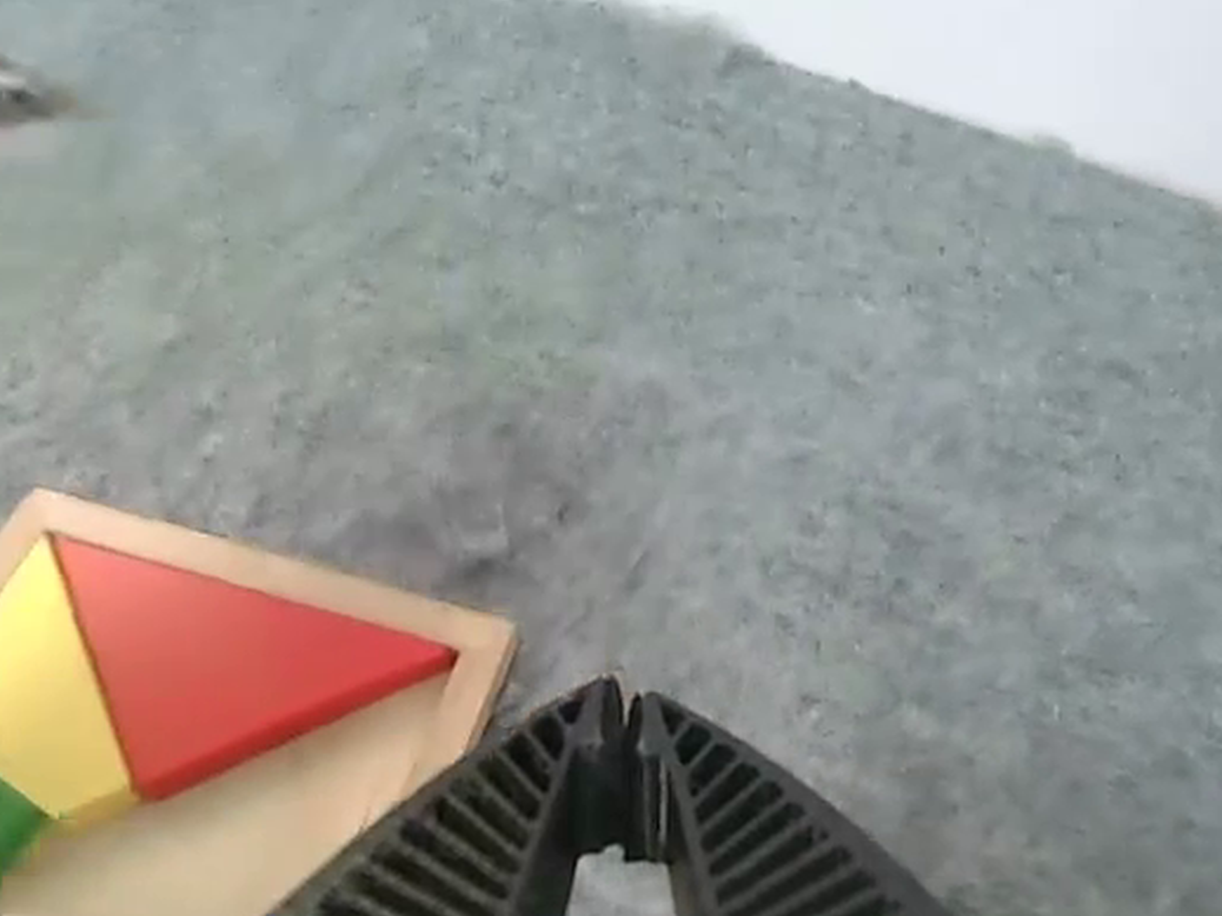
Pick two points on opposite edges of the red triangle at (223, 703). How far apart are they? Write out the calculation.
Physical size ≈ 4.2 cm
Edges: (203, 779), (254, 593)
Apparent size = √((254 - 203)² + (779 - 593)²) = 193 px
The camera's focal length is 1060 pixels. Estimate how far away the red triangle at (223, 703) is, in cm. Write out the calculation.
Distance from the camera = focal length · physical size / apparent size = 1060 · 4.2 / 193 = 23.1 cm
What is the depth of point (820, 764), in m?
0.25
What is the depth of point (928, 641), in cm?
26.7
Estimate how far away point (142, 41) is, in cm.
35.0
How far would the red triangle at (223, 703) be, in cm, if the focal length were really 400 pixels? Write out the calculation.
Distance from the camera = focal length · physical size / apparent size = 400 · 4.2 / 193 = 8.7 cm
